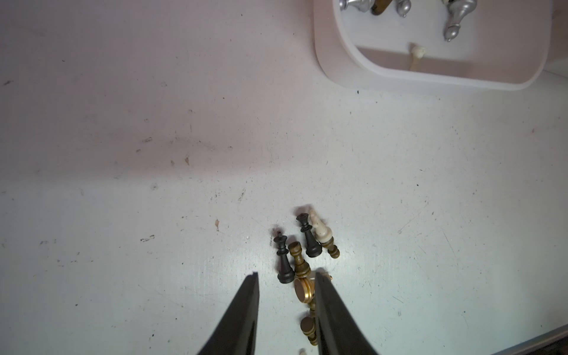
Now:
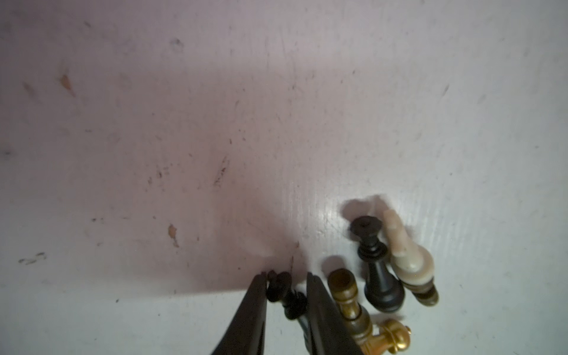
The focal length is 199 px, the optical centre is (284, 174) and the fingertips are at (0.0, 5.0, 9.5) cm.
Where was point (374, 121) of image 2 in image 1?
[302, 173]
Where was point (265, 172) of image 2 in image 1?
[260, 194]
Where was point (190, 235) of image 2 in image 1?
[225, 225]
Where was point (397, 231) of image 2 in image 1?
[314, 216]
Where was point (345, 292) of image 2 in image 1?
[294, 248]
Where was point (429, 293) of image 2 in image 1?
[334, 250]
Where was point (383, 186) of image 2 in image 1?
[309, 200]
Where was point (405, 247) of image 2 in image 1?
[317, 222]
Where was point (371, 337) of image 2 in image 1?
[309, 273]
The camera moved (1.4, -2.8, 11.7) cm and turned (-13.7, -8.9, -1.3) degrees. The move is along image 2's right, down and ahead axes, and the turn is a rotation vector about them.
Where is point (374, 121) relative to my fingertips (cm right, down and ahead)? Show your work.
Same point in image 1: (302, 173)
Lens distortion: small, but non-square pixels can throw off triangulation
Depth ≈ 7.9 cm
Right of the camera = (x - centre x) * depth / focal length = (374 - 284) * 7.9 / 199 = 3.6 cm
Down from the camera = (y - centre y) * depth / focal length = (121 - 174) * 7.9 / 199 = -2.1 cm
From the fingertips = (right, down, depth) - fingertips = (3.6, -2.1, 7.9) - (0.0, 5.0, 9.5) = (3.6, -7.1, -1.6) cm
Between the fingers? no
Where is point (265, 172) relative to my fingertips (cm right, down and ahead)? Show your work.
Same point in image 1: (260, 194)
Lens distortion: small, but non-square pixels can throw off triangulation
Depth ≈ 8.3 cm
Right of the camera = (x - centre x) * depth / focal length = (265 - 284) * 8.3 / 199 = -0.8 cm
Down from the camera = (y - centre y) * depth / focal length = (172 - 174) * 8.3 / 199 = -0.1 cm
From the fingertips = (right, down, depth) - fingertips = (-0.8, -0.1, 8.3) - (0.0, 5.0, 9.5) = (-0.8, -5.1, -1.2) cm
Between the fingers? no
